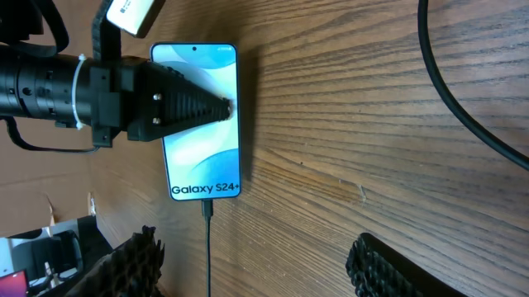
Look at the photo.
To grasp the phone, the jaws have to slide left.
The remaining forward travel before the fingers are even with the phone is 16.4 cm.
